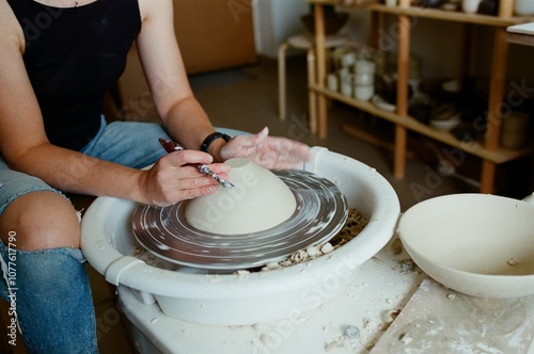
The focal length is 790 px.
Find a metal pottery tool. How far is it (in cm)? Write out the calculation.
Pixel: (199, 165)
Edge pixels: (159, 138), (233, 187)
Apparent span = sqrt((233 - 159)**2 + (187 - 138)**2) = 89 px
Actual span ~ 14.3 cm
Distance from the camera = focal length * actual span / apparent span = 790 * 14.3 / 89 = 126.9 cm
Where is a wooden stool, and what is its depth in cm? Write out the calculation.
Pixel: (311, 69)
Edge pixels: (284, 119), (313, 38)
Apparent span = sqrt((313 - 284)**2 + (119 - 38)**2) = 86 px
Actual span ~ 35.1 cm
Distance from the camera = focal length * actual span / apparent span = 790 * 35.1 / 86 = 322.4 cm
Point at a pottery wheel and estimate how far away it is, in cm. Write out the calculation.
Pixel: (246, 247)
Edge pixels: (143, 245), (346, 211)
Apparent span = sqrt((346 - 143)**2 + (245 - 211)**2) = 206 px
Actual span ~ 31.2 cm
Distance from the camera = focal length * actual span / apparent span = 790 * 31.2 / 206 = 119.7 cm
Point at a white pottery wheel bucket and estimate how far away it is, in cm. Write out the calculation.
Pixel: (252, 286)
Edge pixels: (107, 279), (393, 230)
Apparent span = sqrt((393 - 107)**2 + (279 - 230)**2) = 290 px
Actual span ~ 39.9 cm
Distance from the camera = focal length * actual span / apparent span = 790 * 39.9 / 290 = 108.7 cm
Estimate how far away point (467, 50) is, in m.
2.713
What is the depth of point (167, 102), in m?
1.565
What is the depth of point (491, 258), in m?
1.173
